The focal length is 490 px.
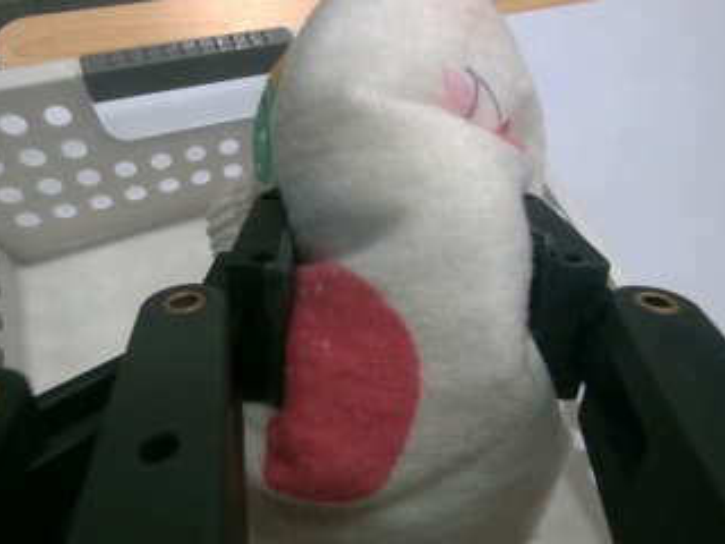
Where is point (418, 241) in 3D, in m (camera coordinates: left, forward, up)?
(-0.009, 0.081, 0.005)

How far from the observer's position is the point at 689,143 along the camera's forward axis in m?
0.321

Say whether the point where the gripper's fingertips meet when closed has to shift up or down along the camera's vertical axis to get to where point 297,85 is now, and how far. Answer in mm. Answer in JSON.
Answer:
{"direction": "up", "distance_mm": 30}

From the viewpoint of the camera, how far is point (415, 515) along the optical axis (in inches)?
3.16

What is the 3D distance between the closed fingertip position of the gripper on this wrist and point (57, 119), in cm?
14.5

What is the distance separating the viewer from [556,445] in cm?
8.8

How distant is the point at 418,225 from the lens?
8.1 cm

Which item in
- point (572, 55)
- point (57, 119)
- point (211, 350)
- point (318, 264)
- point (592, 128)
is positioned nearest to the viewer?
point (211, 350)

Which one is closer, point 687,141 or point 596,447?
point 596,447

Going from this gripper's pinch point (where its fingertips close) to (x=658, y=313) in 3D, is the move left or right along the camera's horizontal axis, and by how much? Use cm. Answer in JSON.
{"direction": "right", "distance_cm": 4.1}

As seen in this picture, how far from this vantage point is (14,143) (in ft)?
0.583

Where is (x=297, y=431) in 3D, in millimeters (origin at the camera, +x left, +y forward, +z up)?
(10, 80, -26)

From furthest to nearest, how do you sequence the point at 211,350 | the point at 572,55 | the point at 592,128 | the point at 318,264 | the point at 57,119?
the point at 572,55 > the point at 592,128 > the point at 57,119 > the point at 318,264 > the point at 211,350

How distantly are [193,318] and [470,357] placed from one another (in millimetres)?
43

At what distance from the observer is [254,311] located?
82 millimetres

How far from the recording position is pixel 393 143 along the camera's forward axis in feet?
0.272

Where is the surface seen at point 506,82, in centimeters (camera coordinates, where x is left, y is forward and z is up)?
(-2.9, 9.9, 3.8)

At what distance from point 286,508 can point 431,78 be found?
0.080 metres

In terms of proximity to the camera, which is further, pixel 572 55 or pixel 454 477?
pixel 572 55

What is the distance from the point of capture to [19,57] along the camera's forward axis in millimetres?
312

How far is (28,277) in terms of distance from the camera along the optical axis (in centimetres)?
21.6

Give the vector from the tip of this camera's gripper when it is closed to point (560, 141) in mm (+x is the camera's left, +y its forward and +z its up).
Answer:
(-119, 198, 76)

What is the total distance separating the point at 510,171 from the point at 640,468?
5.2cm

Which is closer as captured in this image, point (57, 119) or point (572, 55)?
point (57, 119)

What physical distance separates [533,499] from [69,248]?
22.2 cm

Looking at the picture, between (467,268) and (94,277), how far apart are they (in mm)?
197

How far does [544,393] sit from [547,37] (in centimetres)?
34.9
